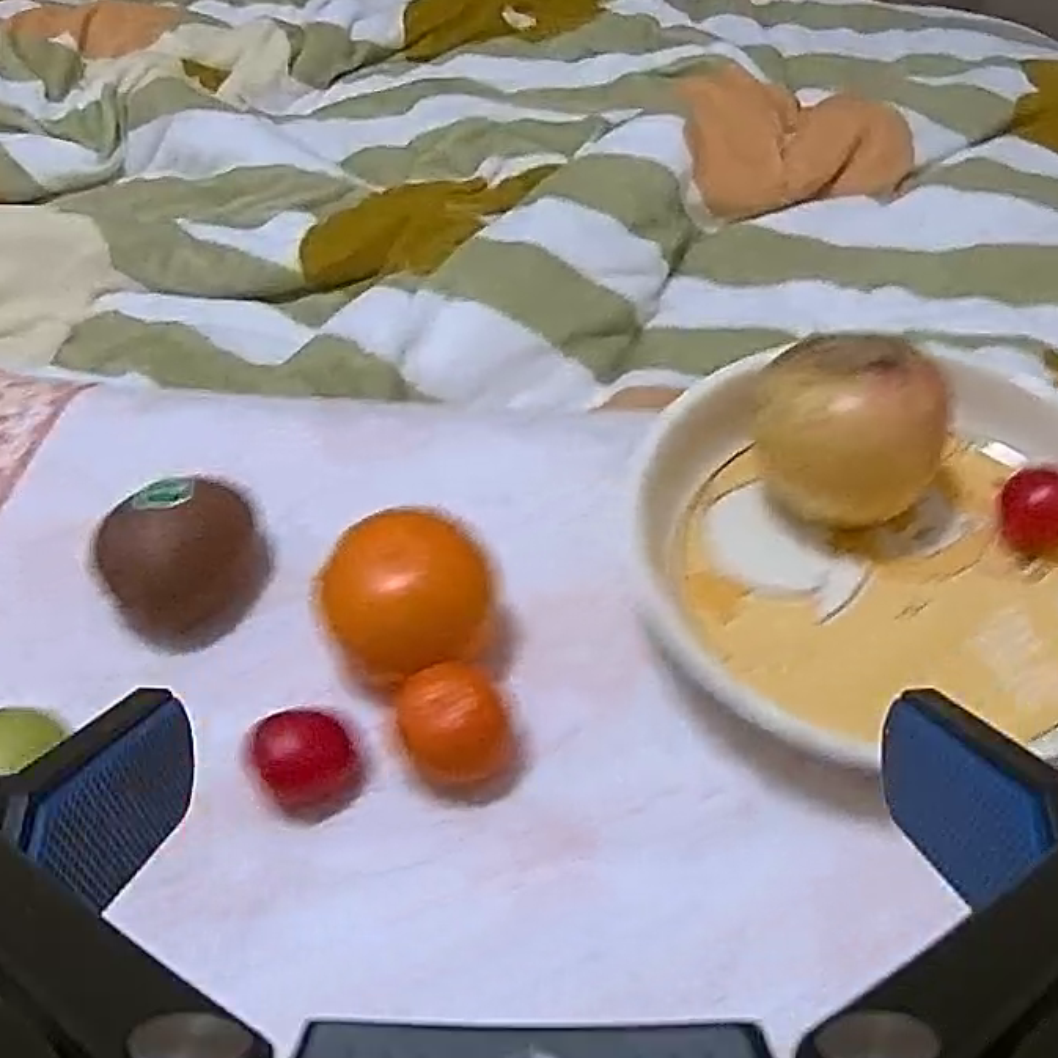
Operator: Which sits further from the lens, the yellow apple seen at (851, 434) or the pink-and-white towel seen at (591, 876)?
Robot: The yellow apple is more distant.
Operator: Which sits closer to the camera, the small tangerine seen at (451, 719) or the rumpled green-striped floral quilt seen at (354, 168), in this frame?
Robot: The small tangerine is nearer.
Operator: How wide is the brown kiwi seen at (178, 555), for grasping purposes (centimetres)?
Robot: I'd estimate 6.2 cm.
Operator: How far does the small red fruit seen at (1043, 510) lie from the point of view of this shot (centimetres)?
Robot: Close to 39.4 cm.
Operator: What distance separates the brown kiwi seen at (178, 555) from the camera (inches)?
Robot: Close to 15.2 in.
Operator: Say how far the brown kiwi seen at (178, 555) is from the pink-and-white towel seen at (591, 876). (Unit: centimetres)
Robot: My estimate is 17.3 cm.
